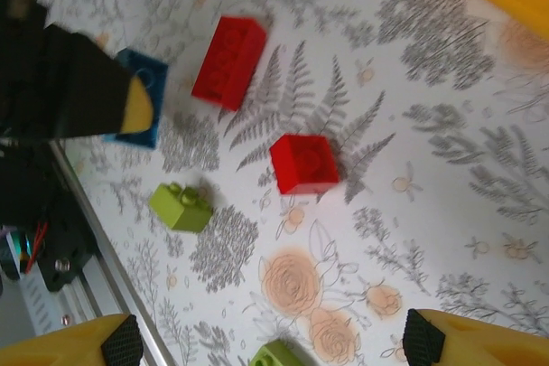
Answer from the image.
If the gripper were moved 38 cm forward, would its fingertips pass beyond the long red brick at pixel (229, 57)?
yes

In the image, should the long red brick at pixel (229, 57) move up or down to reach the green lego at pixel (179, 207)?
down

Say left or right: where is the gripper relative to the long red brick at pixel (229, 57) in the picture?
right

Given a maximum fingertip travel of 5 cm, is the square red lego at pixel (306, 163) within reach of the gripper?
no

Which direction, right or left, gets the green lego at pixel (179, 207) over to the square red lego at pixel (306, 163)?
right

